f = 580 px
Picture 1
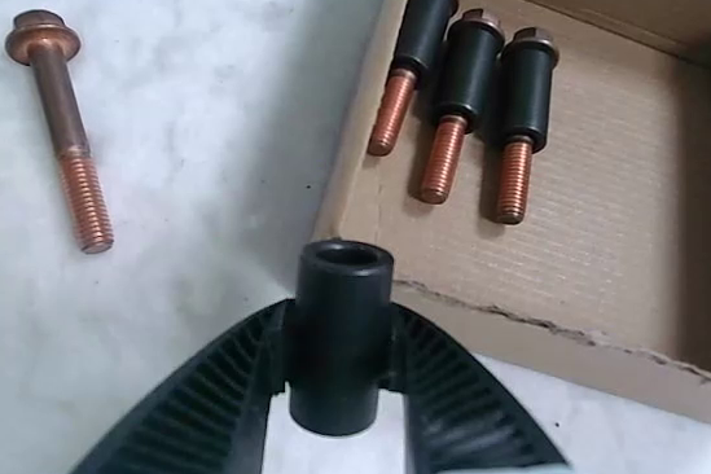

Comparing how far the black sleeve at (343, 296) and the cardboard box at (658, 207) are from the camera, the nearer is the black sleeve.
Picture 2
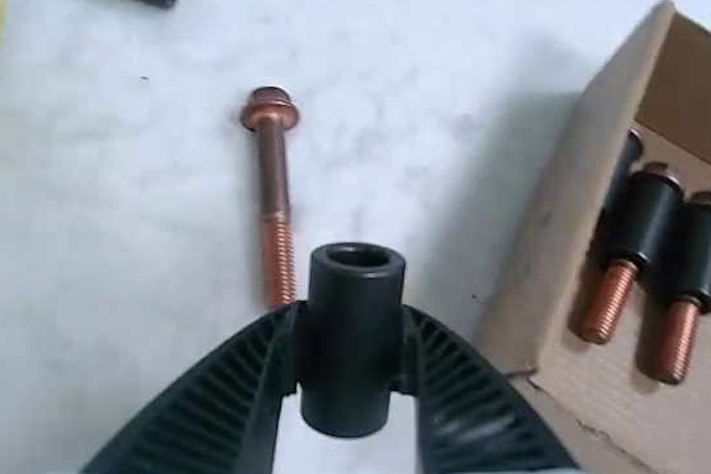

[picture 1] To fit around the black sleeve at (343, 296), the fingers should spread 0.8 in.
